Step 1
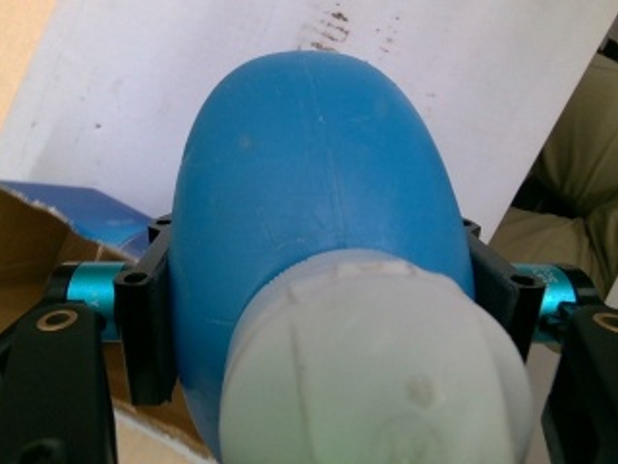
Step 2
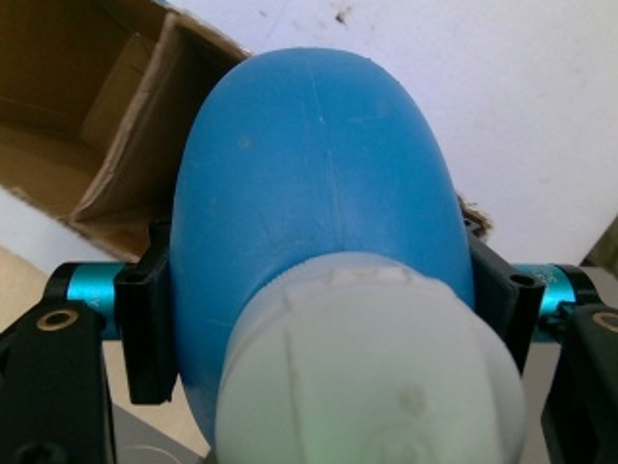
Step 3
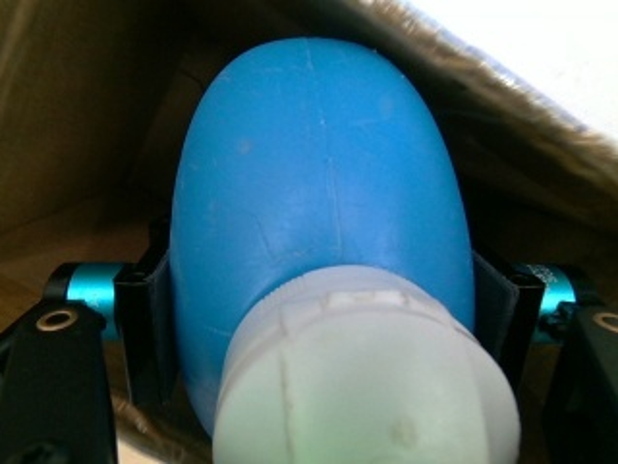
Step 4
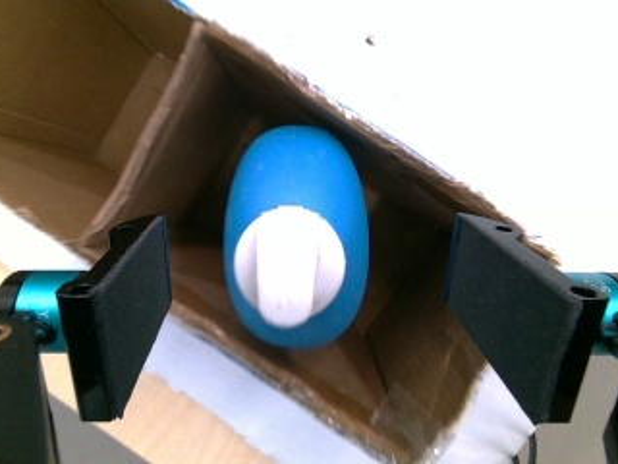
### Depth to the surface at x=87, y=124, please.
Maybe 28.0 cm.

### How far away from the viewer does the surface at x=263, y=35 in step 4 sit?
About 30.7 cm from the camera.

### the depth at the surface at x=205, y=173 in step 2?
Roughly 8.7 cm from the viewpoint.

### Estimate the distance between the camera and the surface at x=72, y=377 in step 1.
The depth is 5.8 cm.

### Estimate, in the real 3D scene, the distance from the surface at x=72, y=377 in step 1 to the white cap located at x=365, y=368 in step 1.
4.2 cm or so.

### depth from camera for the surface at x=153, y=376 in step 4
About 33.1 cm from the camera.

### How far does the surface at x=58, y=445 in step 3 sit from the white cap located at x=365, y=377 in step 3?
Somewhere around 3.9 cm.

